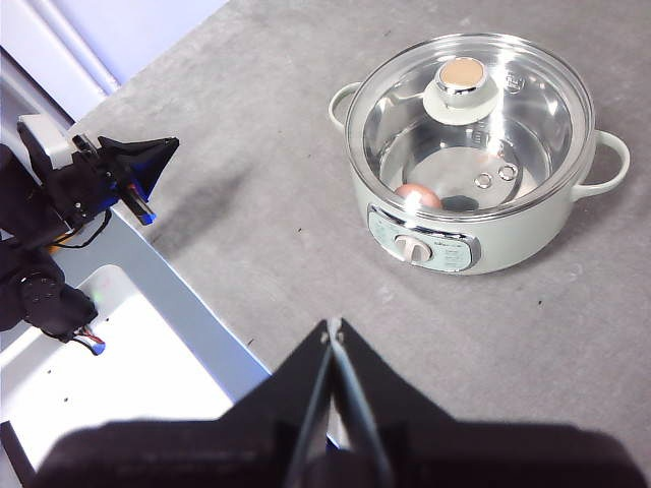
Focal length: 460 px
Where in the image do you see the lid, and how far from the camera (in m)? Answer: column 519, row 113, 0.515 meters
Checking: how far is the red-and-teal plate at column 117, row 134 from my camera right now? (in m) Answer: no red-and-teal plate in this image
